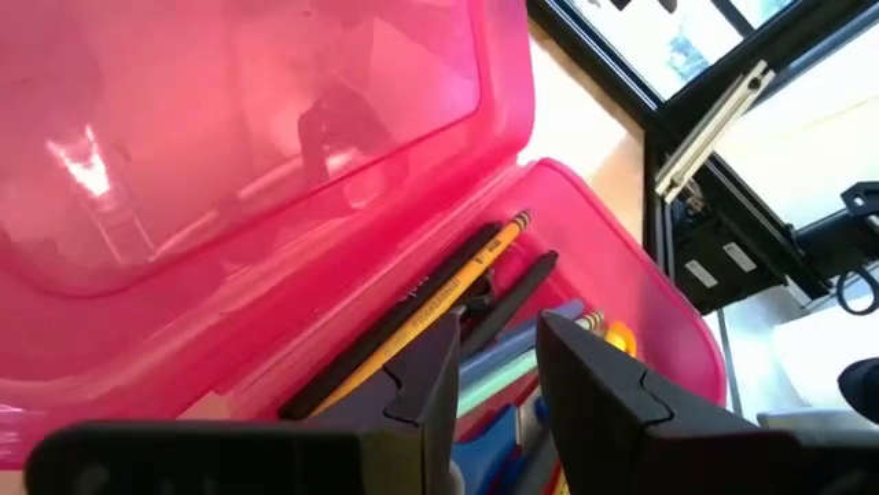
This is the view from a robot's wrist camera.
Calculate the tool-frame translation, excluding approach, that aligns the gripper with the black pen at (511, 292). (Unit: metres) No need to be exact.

You'd move 0.02 metres right and 0.04 metres down.

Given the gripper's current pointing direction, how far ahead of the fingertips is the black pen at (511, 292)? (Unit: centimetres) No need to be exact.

Roughly 10 centimetres.

